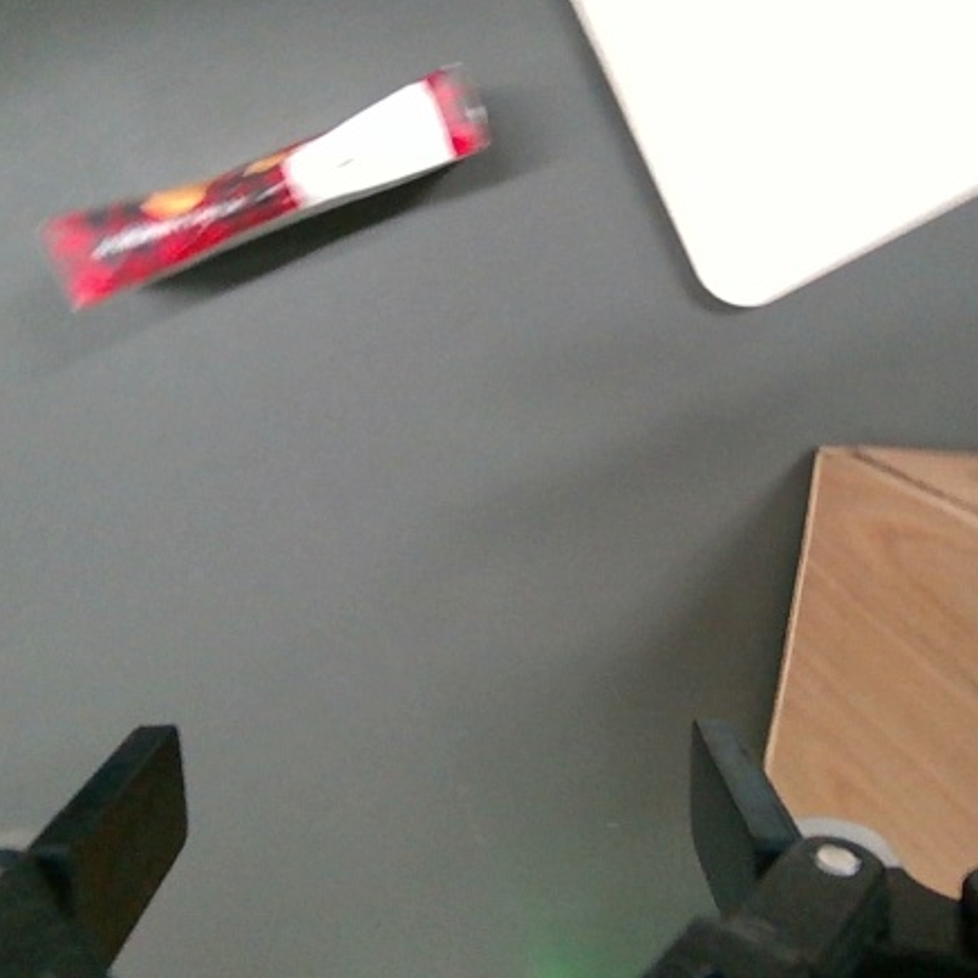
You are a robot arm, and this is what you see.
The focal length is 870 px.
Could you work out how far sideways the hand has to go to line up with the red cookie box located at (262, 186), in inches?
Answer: Left 3.7 in.
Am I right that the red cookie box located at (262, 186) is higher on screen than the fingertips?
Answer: Yes.
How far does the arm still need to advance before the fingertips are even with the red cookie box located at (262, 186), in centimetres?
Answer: 26.2 cm.
